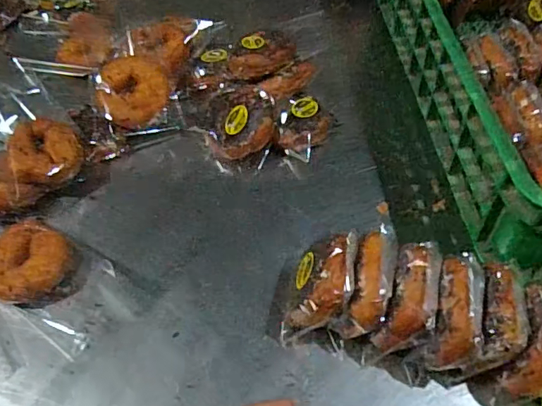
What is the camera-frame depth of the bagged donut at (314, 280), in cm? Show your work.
Edges: (355, 231), (283, 342)
Actual span across the view ≈ 12.9 cm
Span in pixels = √((355 − 283)² + (342 − 231)²) = 132 px
Focal length ≈ 500 px
Depth = focal length × actual span ÷ span in pixels = 500 × 12.9 ÷ 132 = 48.9 cm
